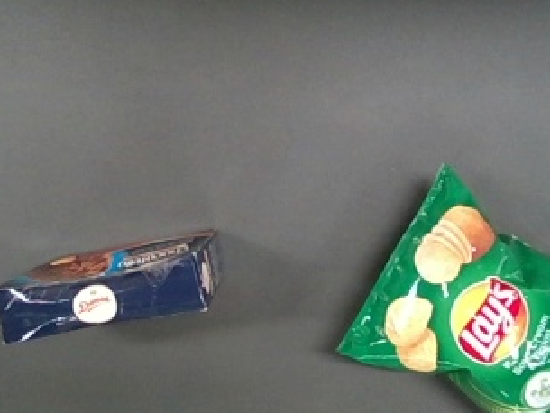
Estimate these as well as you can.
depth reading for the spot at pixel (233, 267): 600 mm
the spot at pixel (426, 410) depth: 654 mm
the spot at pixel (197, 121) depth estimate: 580 mm
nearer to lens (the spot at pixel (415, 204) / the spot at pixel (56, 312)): the spot at pixel (56, 312)
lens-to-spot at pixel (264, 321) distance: 606 mm
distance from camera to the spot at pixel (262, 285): 602 mm
